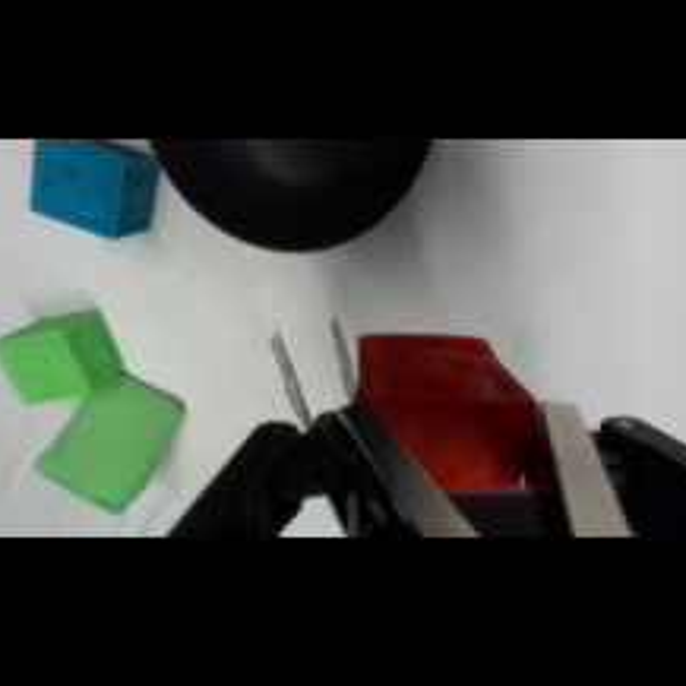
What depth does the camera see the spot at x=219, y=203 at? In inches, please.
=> The spot at x=219, y=203 sits 10.0 inches from the camera.
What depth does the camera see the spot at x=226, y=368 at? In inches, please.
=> The spot at x=226, y=368 sits 13.7 inches from the camera.
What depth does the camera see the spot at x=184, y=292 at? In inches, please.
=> The spot at x=184, y=292 sits 12.8 inches from the camera.
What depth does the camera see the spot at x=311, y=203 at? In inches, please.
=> The spot at x=311, y=203 sits 11.2 inches from the camera.
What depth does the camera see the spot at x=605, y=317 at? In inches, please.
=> The spot at x=605, y=317 sits 12.7 inches from the camera.
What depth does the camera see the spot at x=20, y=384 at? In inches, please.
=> The spot at x=20, y=384 sits 11.8 inches from the camera.
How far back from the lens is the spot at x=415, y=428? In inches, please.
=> From where the picture was taken, the spot at x=415, y=428 is about 4.5 inches away.
